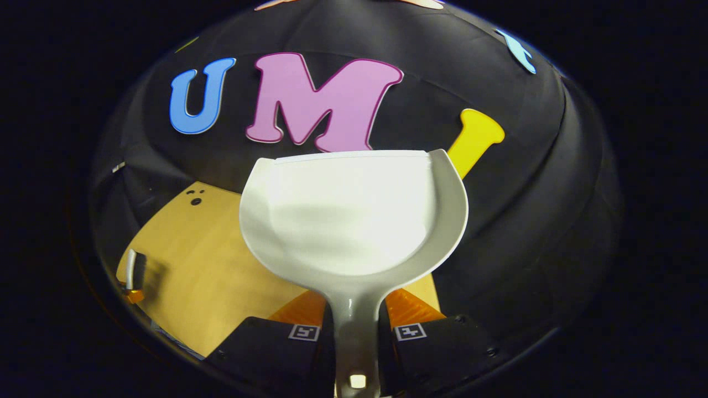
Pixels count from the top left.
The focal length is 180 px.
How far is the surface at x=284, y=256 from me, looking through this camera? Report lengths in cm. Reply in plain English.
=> The distance from the camera to the surface at x=284, y=256 is 14.1cm.
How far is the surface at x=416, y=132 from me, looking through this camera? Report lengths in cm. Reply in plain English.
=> The distance from the camera to the surface at x=416, y=132 is 42.9cm.
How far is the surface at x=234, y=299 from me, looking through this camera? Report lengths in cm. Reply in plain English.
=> The distance from the camera to the surface at x=234, y=299 is 30.3cm.
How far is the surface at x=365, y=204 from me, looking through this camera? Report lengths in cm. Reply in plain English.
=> The distance from the camera to the surface at x=365, y=204 is 16.3cm.
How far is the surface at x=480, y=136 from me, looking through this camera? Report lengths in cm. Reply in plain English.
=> The distance from the camera to the surface at x=480, y=136 is 40.7cm.
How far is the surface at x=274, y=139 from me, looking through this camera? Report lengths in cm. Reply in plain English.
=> The distance from the camera to the surface at x=274, y=139 is 43.8cm.
